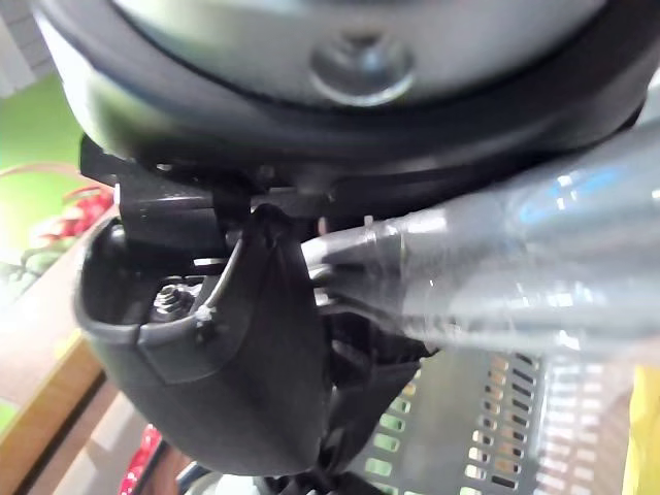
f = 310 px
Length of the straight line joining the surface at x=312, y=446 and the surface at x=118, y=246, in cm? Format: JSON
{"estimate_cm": 6.4}
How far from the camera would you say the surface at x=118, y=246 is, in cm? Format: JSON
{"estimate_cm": 6.5}
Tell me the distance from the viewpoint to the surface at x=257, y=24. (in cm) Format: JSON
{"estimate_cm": 4.3}
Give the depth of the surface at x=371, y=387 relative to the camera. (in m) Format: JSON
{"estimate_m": 0.108}
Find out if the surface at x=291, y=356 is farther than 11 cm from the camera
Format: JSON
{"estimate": false}
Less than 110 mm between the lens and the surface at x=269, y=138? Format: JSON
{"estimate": true}
